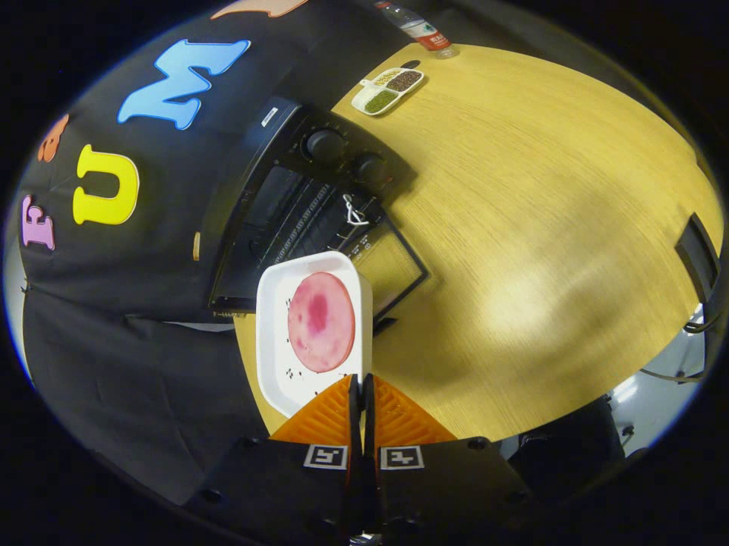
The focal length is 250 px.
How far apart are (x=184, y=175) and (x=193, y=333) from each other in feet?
2.09

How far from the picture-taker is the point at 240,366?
729mm

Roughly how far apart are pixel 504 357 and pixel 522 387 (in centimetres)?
4.2

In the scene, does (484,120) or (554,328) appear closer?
(554,328)

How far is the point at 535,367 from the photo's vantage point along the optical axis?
0.17 metres

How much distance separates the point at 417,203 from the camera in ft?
1.00

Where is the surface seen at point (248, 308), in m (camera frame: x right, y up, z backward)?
(-0.190, -0.065, -0.366)

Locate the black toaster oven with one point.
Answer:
(302, 196)

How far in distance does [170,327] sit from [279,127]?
910 mm

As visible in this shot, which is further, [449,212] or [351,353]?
[449,212]

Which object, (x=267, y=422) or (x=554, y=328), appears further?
(x=267, y=422)

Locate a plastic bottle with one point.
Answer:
[418, 26]

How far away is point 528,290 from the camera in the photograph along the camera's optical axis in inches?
7.46

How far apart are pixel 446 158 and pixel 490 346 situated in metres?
0.27

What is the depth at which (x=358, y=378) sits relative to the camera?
0.13 metres

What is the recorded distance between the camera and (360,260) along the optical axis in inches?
14.21

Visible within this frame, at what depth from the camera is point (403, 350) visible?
0.905ft

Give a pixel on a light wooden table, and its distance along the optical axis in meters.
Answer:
[544,227], 0.184 meters

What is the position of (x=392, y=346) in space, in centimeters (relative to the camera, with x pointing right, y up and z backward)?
(3.4, -10.4, -28.8)

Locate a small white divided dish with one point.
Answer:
(387, 91)

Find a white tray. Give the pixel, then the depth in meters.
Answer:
(272, 334), 0.229 meters

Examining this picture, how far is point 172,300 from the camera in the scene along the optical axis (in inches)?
29.38
